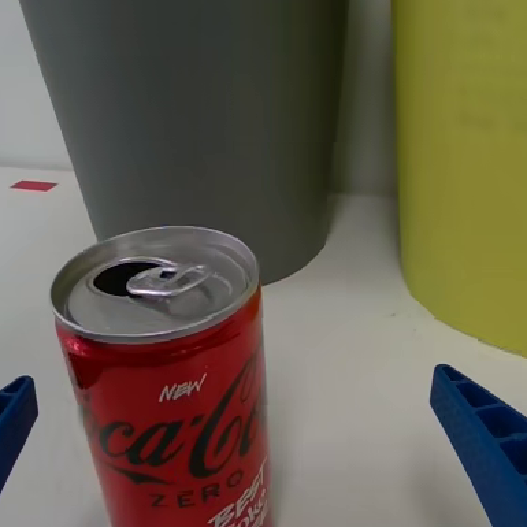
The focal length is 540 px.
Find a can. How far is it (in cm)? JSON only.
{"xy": [167, 416], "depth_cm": 12.2}
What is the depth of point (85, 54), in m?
0.252
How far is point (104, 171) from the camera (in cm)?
28.9
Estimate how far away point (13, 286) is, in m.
0.340
